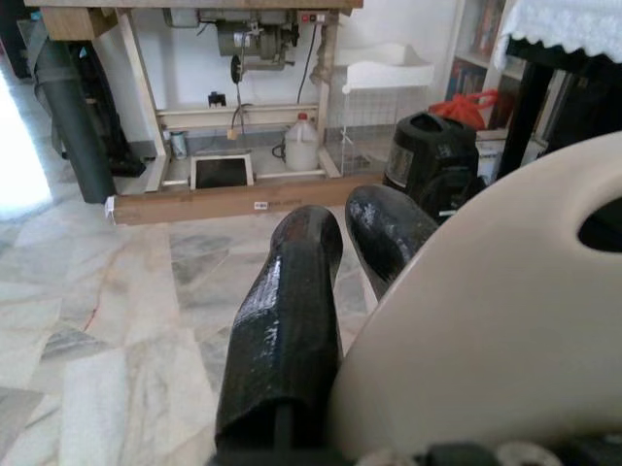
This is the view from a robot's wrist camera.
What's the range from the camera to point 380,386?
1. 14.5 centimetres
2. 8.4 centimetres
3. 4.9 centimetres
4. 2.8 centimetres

2.

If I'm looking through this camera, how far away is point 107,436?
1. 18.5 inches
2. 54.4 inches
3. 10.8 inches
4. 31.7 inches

4.

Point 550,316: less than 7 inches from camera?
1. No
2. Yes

2.

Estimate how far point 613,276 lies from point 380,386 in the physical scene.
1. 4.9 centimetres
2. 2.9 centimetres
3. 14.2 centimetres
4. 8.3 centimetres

1.

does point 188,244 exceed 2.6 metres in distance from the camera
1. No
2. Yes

1.

